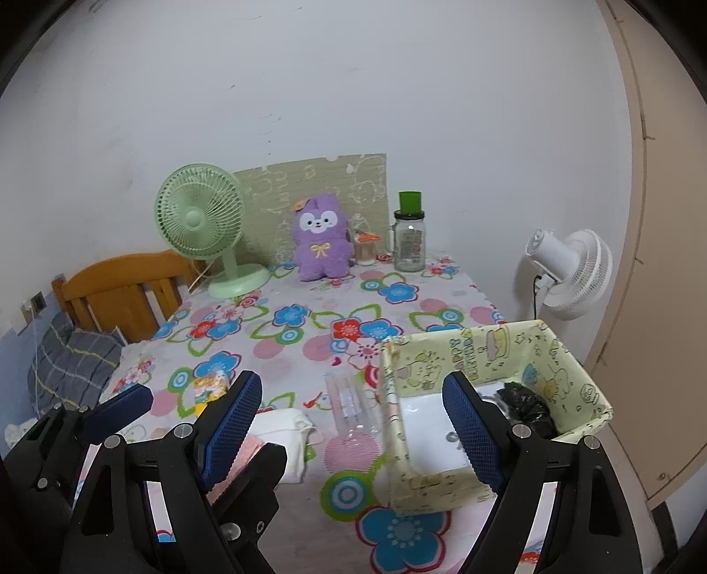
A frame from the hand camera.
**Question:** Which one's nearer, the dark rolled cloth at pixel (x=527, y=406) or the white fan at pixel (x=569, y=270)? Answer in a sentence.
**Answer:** Of the two, the dark rolled cloth at pixel (x=527, y=406) and the white fan at pixel (x=569, y=270), the one nearest the camera is the dark rolled cloth.

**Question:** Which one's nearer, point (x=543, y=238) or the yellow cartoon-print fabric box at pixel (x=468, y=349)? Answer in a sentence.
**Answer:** Of the two, point (x=543, y=238) and the yellow cartoon-print fabric box at pixel (x=468, y=349), the one nearest the camera is the yellow cartoon-print fabric box at pixel (x=468, y=349).

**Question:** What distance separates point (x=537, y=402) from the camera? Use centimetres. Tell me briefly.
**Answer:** Point (x=537, y=402) has a depth from the camera of 21.9 centimetres.

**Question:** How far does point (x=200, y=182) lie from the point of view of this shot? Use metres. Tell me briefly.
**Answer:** Point (x=200, y=182) sits 0.443 metres from the camera.

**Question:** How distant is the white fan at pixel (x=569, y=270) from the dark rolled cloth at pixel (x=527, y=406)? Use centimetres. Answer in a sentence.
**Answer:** The Euclidean distance from the dark rolled cloth at pixel (x=527, y=406) to the white fan at pixel (x=569, y=270) measures 59.6 centimetres.

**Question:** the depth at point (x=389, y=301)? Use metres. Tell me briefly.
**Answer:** Measured from the camera, point (x=389, y=301) is 0.527 metres away.

